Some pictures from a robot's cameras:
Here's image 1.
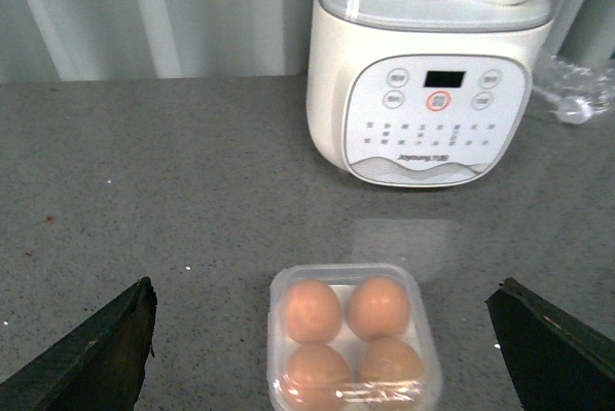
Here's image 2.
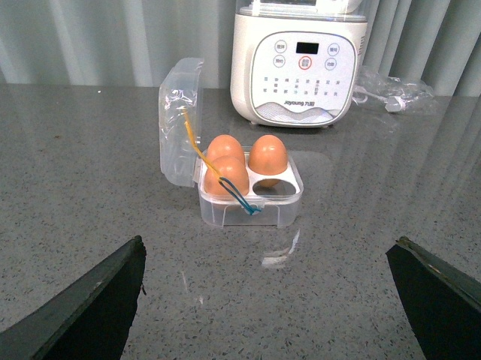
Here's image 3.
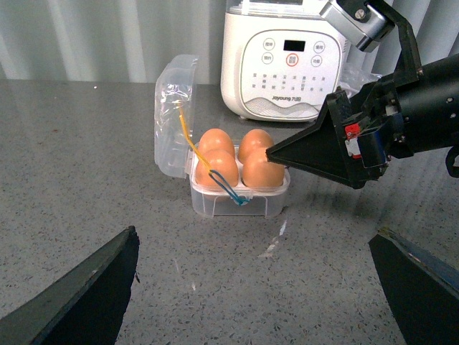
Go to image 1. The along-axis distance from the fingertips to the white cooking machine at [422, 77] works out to 26 cm.
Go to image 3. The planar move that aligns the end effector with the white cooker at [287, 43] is 8 cm right and 3 cm up.
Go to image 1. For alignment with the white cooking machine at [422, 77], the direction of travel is right.
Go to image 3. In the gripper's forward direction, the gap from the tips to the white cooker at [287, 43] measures 38 cm.
